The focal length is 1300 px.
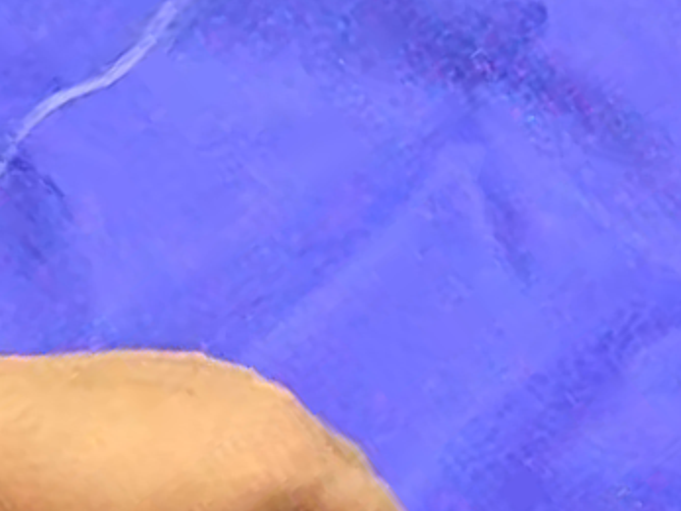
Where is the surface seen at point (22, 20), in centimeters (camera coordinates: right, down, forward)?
(-16.4, -12.1, 70.4)

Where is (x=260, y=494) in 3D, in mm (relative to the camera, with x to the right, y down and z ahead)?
(-20, 60, 328)

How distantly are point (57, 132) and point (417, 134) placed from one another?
17.8 cm

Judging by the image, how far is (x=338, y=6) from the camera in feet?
2.281

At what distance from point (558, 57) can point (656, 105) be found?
57 mm

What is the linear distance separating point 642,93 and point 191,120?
0.229m

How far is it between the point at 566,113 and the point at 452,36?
7.5cm

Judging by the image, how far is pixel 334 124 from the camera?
66.3 centimetres

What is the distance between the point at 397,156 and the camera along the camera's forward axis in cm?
64.9

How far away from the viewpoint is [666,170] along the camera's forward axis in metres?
0.619

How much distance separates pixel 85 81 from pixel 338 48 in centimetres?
13.0

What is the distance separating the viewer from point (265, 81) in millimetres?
680

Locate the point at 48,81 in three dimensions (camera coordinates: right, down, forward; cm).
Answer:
(-14.6, -8.7, 68.2)

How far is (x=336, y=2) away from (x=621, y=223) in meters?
0.202

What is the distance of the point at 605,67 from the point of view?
66.7 centimetres

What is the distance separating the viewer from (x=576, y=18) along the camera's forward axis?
2.242 feet

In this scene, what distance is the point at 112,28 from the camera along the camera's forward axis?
70.2cm

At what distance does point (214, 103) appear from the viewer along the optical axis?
26.53 inches
